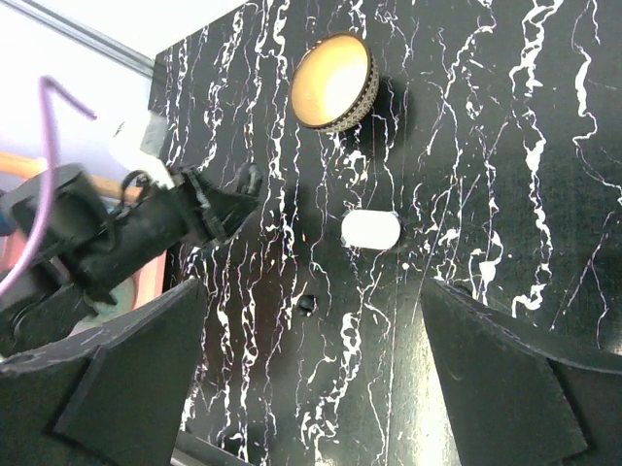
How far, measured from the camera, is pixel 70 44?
0.724 meters

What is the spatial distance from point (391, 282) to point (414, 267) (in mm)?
30

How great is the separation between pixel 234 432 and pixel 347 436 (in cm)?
18.0

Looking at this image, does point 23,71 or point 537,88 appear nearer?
point 537,88

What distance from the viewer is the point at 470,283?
1.152 ft

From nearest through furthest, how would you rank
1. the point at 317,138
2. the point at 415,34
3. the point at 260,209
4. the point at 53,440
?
the point at 53,440 → the point at 415,34 → the point at 317,138 → the point at 260,209

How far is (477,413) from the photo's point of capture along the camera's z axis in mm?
98

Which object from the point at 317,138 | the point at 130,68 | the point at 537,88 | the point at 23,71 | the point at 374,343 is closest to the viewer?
the point at 537,88

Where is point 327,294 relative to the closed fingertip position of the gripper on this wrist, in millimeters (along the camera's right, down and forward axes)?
(16, 48, 298)

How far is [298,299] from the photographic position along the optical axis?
472mm

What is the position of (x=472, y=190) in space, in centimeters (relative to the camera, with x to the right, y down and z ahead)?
(15.1, -4.4, 36.3)

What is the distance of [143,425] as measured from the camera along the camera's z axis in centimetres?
9.6

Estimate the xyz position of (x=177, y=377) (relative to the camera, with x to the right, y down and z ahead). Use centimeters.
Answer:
(-4.3, 4.4, 11.9)

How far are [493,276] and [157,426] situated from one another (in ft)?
1.024

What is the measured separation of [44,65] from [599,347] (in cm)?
91.2

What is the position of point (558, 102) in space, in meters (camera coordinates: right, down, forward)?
(0.214, -0.118, 0.330)

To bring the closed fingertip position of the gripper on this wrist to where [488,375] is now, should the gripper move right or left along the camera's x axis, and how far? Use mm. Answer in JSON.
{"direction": "right", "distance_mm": 44}

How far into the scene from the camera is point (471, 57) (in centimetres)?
38.5

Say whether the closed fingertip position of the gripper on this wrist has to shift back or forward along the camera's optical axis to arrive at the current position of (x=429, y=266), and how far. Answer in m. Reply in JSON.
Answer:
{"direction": "forward", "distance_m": 0.229}

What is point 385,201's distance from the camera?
420 millimetres

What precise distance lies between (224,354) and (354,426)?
0.221 meters

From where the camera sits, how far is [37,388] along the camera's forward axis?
0.061m

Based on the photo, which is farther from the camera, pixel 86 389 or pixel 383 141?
pixel 383 141

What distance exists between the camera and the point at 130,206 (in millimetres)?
389

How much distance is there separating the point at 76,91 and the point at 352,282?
0.677 meters

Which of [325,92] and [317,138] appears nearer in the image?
[325,92]

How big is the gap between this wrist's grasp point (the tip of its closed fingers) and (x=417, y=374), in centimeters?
26.7
